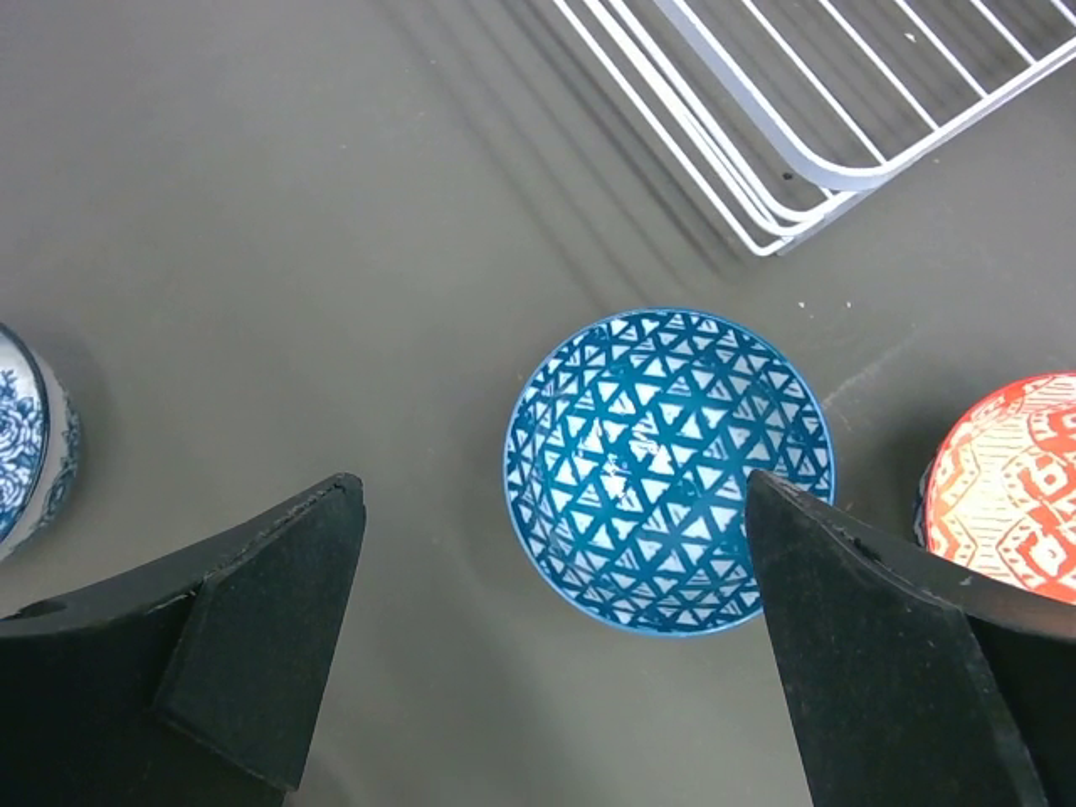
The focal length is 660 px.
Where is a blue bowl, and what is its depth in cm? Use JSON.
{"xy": [641, 429], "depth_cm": 28.2}
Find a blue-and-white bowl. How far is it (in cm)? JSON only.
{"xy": [46, 461], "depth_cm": 25.4}
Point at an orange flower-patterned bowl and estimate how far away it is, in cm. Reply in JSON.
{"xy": [999, 520], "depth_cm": 26.9}
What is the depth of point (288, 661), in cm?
10.9
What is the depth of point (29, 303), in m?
0.323
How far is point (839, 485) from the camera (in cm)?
28.4
